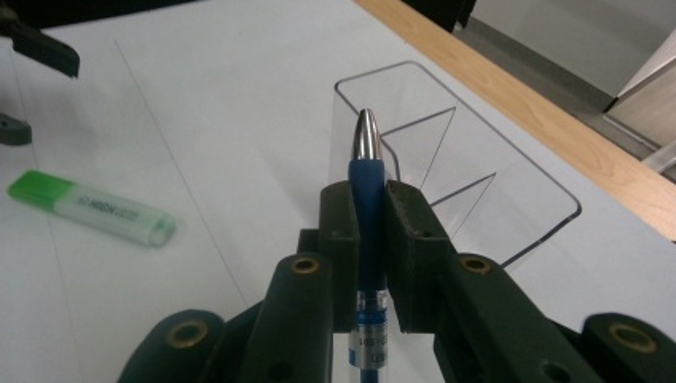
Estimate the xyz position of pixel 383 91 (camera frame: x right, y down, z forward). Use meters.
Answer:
(0.029, -0.062, 0.219)

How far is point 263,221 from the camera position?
10.09 inches

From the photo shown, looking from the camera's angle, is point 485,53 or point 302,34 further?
point 485,53

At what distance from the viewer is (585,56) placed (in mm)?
1366

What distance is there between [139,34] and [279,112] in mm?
208

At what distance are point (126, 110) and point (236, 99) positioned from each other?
99mm

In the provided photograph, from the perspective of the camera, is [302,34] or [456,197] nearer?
[456,197]

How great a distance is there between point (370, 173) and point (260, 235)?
0.172 metres

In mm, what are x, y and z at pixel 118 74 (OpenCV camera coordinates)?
(-219, -117, 345)

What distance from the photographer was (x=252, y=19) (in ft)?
1.396

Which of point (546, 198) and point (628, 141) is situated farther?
point (628, 141)

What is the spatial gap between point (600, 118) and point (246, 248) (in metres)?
1.626

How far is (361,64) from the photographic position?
38.7 centimetres

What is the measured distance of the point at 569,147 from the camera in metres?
0.358

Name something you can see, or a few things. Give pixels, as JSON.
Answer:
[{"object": "clear plastic organizer", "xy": [469, 171]}]

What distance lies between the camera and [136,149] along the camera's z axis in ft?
0.948

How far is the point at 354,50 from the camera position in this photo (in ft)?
1.323

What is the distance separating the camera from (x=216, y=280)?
0.227 metres
